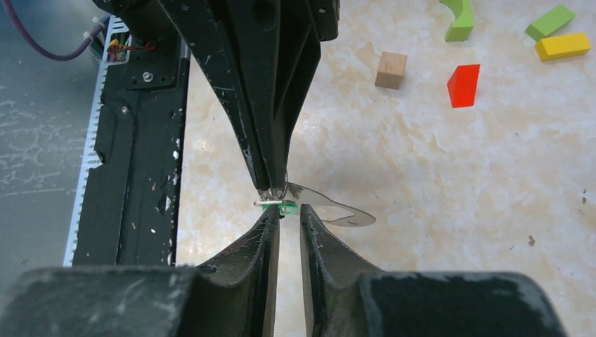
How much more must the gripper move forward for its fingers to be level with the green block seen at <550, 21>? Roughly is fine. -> 30 cm
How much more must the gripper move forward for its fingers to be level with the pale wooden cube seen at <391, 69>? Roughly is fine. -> 24 cm
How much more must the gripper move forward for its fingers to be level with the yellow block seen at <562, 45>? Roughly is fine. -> 27 cm
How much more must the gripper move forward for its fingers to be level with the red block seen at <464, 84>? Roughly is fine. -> 22 cm
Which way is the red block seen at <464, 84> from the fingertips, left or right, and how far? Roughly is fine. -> 20 cm to the right
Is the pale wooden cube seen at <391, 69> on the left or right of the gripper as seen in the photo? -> Right
